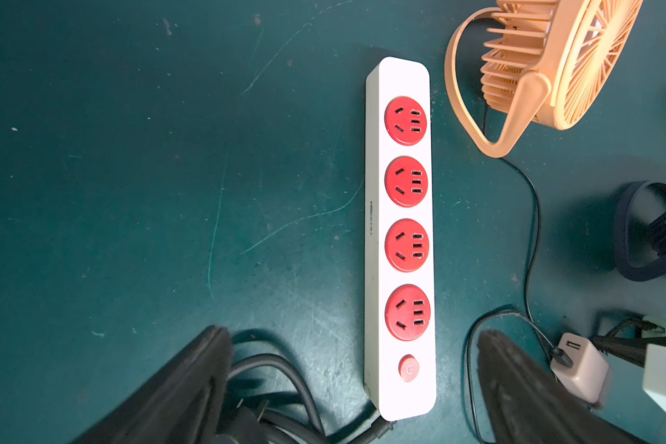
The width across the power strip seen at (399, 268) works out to 5.0 cm.
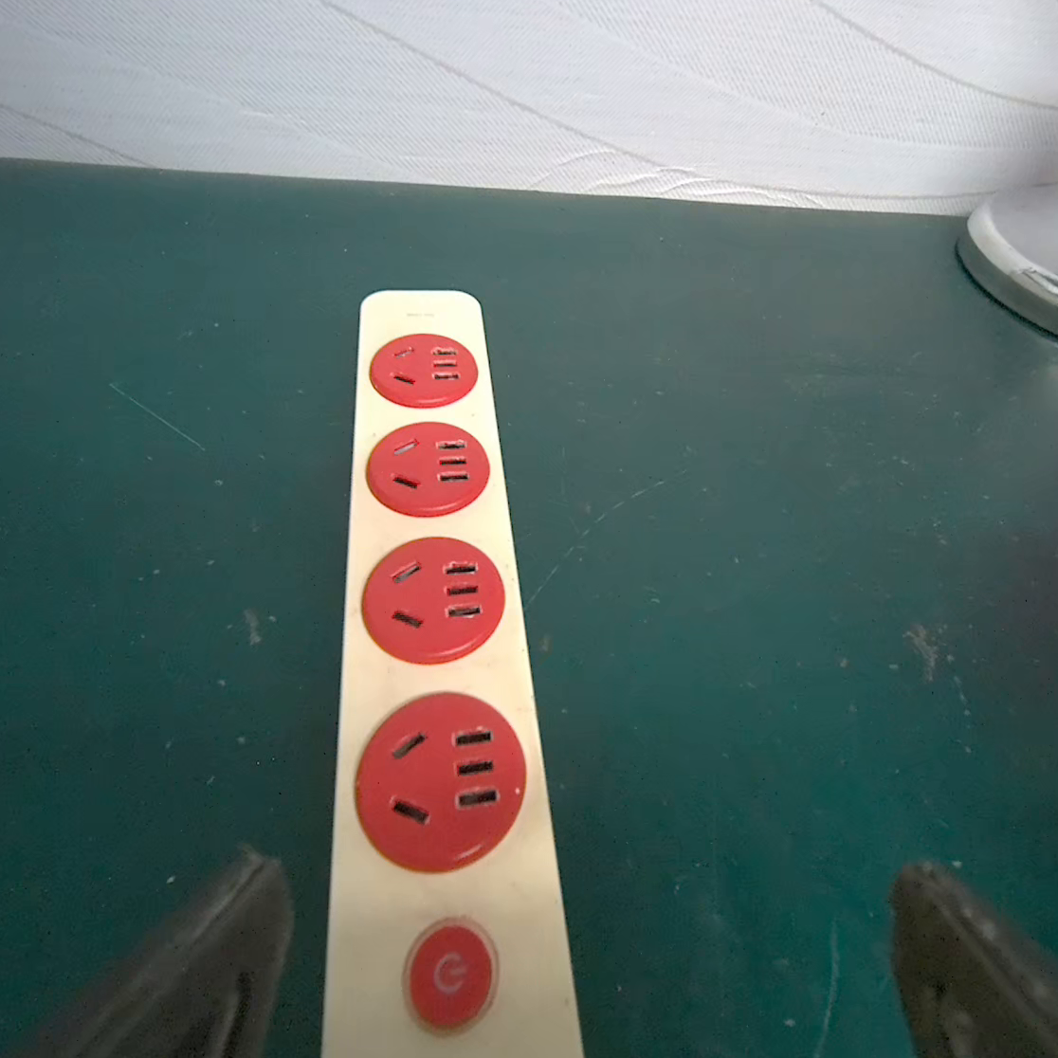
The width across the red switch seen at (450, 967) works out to 1.5 cm.
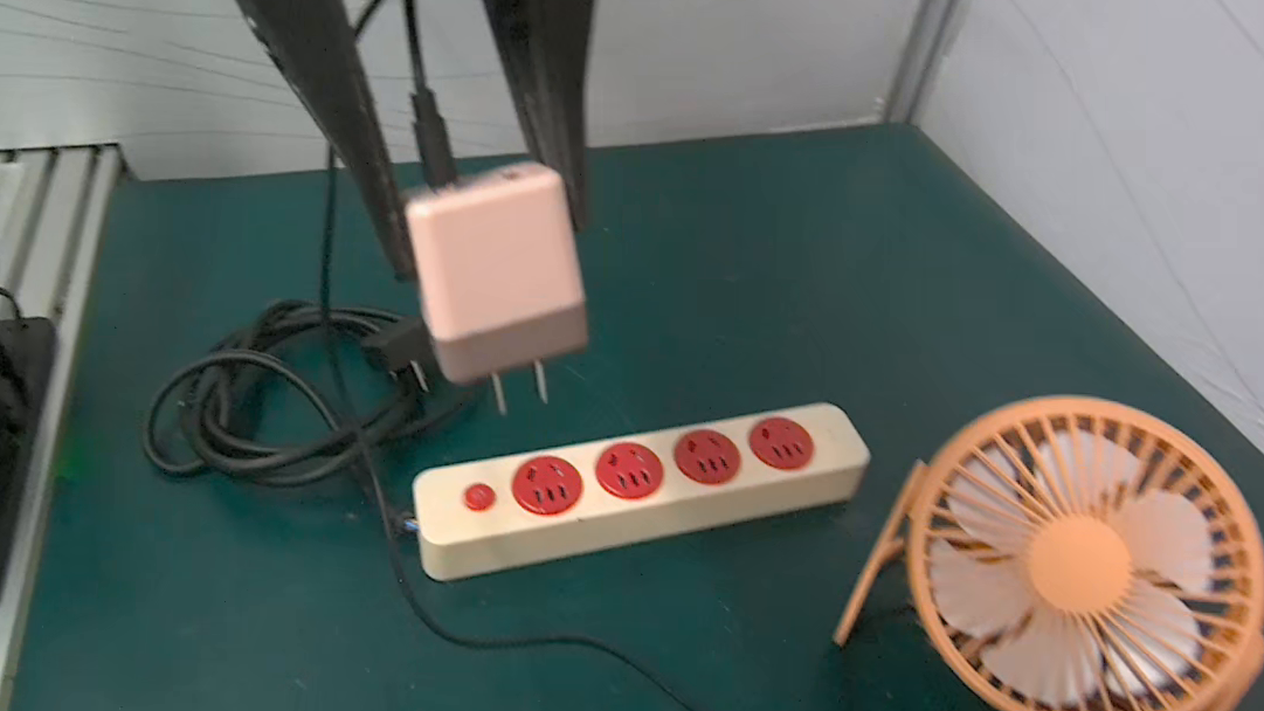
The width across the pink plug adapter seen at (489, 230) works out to 3.9 cm.
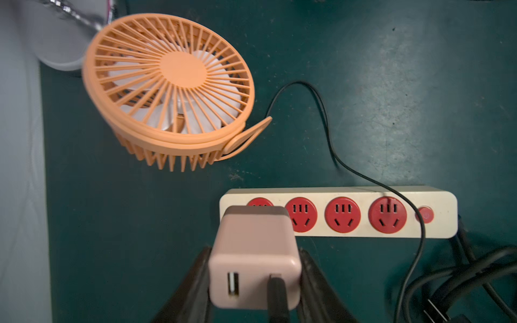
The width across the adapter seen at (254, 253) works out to 3.7 cm.
